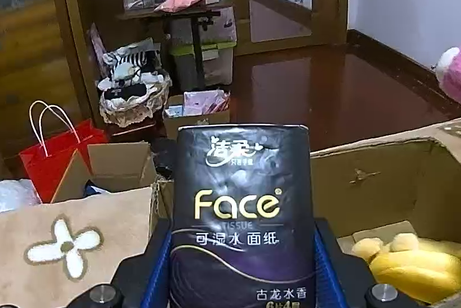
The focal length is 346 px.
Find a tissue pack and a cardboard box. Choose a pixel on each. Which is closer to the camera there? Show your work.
Tissue pack: at (241, 220), depth ≈ 10.1 cm
Cardboard box: at (460, 182), depth ≈ 23.8 cm
Comparison: 10.1 < 23.8
Closer: tissue pack
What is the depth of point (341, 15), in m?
2.02
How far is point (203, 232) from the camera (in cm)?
9.9
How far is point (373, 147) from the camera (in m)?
0.27
